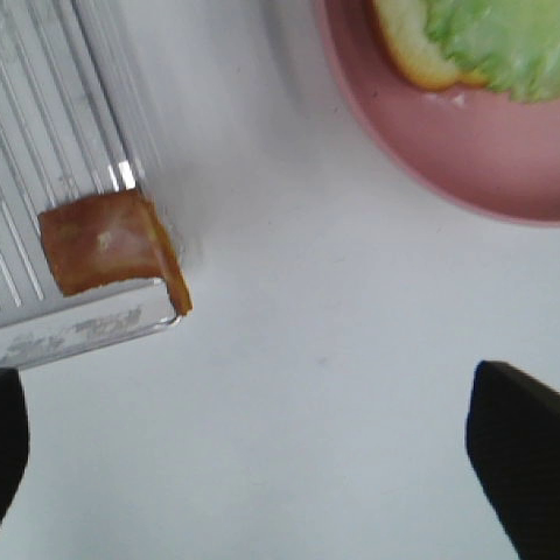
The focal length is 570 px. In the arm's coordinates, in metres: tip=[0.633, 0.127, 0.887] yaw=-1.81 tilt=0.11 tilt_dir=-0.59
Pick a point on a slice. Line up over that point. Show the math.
Slice: pixel (103, 239)
Going straight down, the gripper lands at: (229, 234)
Offset right in the image ~ -0.059 m
Offset up in the image ~ -0.003 m
Image right, in the arm's axes = (cos(yaw), sin(yaw)) = (cos(-1.81), sin(-1.81)) = (-0.237, -0.972)
Image up, in the arm's axes = (-sin(yaw), cos(yaw)) = (0.972, -0.237)
Move = offset right * image right + offset up * image up = -0.059 * (-0.237, -0.972) + (-0.003) * (0.972, -0.237) = (0.011, 0.058) m
Goal = tip + move = (0.633, 0.127) + (0.011, 0.058) = (0.644, 0.185) m
Length of the move = sqrt(0.011**2 + 0.058**2) = 0.059 m
Lined up before moving (within 0.02 m)? 0.059 >= 0.02, so no
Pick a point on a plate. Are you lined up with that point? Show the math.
Plate: pixel (541, 162)
Going straight down, the gripper lands at: (229, 234)
Offset right in the image ~ 0.142 m
Offset up in the image ~ 0.037 m
Image right, in the arm's axes = (cos(yaw), sin(yaw)) = (cos(-1.81), sin(-1.81)) = (-0.237, -0.972)
Image up, in the arm's axes = (-sin(yaw), cos(yaw)) = (0.972, -0.237)
Move = offset right * image right + offset up * image up = 0.142 * (-0.237, -0.972) + 0.037 * (0.972, -0.237) = (0.002, -0.147) m
Goal = tip + move = (0.633, 0.127) + (0.002, -0.147) = (0.635, -0.020) m
Length of the move = sqrt(0.002**2 + (-0.147)**2) = 0.147 m
Lined up (within 0.02 m)? 0.147 >= 0.02, so no
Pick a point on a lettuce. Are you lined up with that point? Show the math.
Lettuce: pixel (538, 49)
Going straight down, the gripper lands at: (229, 234)
Offset right in the image ~ 0.123 m
Offset up in the image ~ 0.083 m
Image right, in the arm's axes = (cos(yaw), sin(yaw)) = (cos(-1.81), sin(-1.81)) = (-0.237, -0.972)
Image up, in the arm's axes = (-sin(yaw), cos(yaw)) = (0.972, -0.237)
Move = offset right * image right + offset up * image up = 0.123 * (-0.237, -0.972) + 0.083 * (0.972, -0.237) = (0.052, -0.139) m
Goal = tip + move = (0.633, 0.127) + (0.052, -0.139) = (0.685, -0.012) m
Length of the move = sqrt(0.052**2 + (-0.139)**2) = 0.148 m
Lined up (within 0.02 m)? 0.148 >= 0.02, so no
